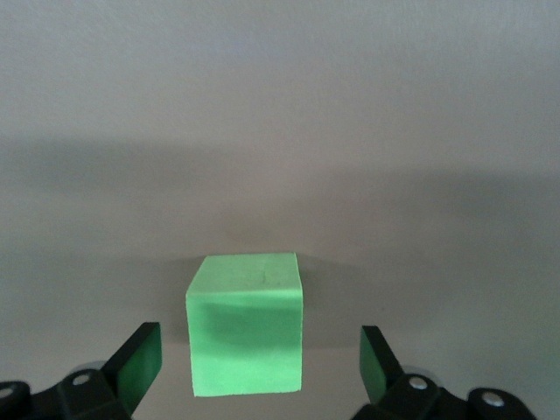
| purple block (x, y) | not visible |
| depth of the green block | 0.168 metres |
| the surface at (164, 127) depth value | 0.195 metres |
